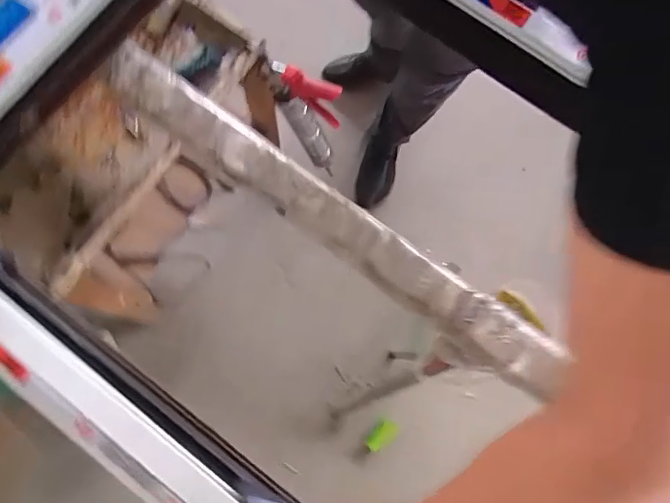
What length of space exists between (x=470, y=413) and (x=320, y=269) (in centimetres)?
50.7

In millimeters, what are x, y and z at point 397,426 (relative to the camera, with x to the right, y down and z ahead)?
(157, 438, 1238)

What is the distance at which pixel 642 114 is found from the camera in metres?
0.281

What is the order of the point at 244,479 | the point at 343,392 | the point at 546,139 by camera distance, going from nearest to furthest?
the point at 244,479 → the point at 546,139 → the point at 343,392

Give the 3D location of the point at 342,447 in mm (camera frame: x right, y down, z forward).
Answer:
(18, 484, 1209)

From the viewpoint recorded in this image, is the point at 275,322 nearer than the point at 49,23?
No

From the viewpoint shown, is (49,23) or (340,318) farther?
(340,318)

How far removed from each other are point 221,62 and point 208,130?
0.313 metres

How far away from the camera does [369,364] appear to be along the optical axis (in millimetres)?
1271

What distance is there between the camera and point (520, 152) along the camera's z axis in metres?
1.135

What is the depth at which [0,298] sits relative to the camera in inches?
18.70

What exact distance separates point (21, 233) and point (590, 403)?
84.3 cm

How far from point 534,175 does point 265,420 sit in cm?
83.0

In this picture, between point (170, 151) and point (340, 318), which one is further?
point (340, 318)

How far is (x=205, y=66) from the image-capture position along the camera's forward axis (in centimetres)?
82.4

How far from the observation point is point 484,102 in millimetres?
1184

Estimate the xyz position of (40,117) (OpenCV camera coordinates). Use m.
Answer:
(-0.343, -0.157, 0.549)

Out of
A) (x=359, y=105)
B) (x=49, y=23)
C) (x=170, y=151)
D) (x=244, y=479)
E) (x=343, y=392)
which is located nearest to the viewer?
(x=244, y=479)

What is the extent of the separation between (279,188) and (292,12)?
91.8cm

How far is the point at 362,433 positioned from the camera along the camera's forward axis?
1.236 metres

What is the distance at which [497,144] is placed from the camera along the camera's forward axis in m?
1.163

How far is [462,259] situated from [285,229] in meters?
0.443

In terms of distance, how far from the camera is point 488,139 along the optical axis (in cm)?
117.9
